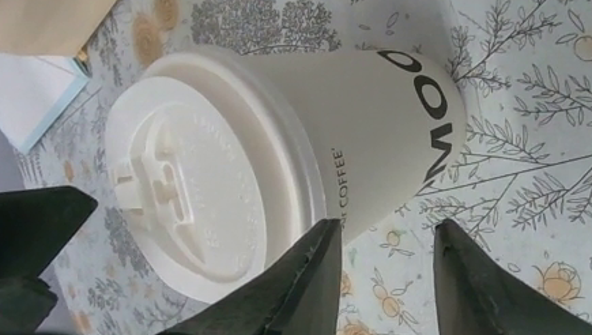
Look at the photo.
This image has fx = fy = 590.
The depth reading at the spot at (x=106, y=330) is 67.1 centimeters.
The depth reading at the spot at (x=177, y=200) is 20.1 centimeters.
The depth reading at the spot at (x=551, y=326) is 8.0 centimeters.
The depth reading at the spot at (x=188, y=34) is 39.4 centimeters.
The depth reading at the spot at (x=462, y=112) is 24.4 centimeters.
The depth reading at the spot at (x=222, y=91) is 17.3 centimeters.
